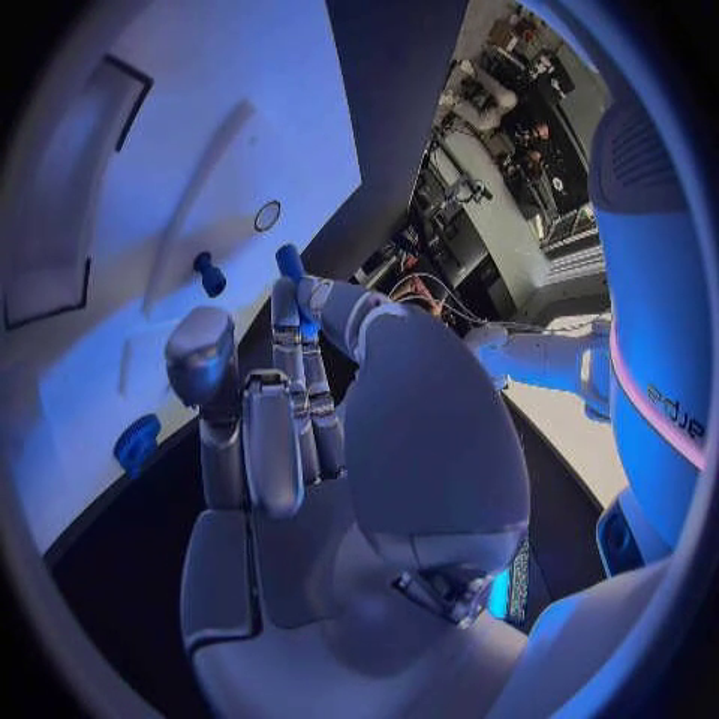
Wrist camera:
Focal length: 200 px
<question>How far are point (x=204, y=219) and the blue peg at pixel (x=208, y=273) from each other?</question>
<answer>About 2.6cm</answer>
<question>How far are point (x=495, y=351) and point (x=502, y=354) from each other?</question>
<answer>About 1.8cm</answer>
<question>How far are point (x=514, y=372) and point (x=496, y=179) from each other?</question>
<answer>About 280.5cm</answer>
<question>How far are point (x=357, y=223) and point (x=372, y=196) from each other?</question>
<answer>About 4.7cm</answer>
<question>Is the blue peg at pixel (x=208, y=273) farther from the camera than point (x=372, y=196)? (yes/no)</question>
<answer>No</answer>
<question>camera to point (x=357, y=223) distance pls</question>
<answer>About 29.3cm</answer>
